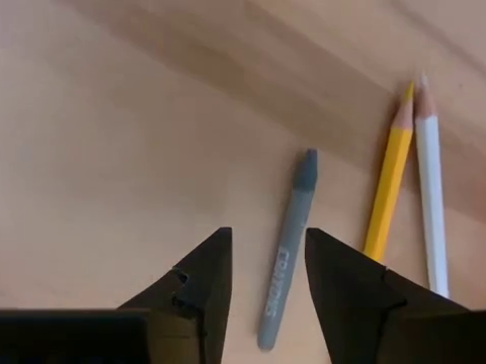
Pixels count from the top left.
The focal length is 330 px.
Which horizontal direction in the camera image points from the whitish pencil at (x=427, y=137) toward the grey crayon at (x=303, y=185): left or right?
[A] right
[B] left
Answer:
[B]
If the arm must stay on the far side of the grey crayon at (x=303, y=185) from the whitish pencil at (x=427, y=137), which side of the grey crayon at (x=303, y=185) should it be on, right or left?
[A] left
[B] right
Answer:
[A]
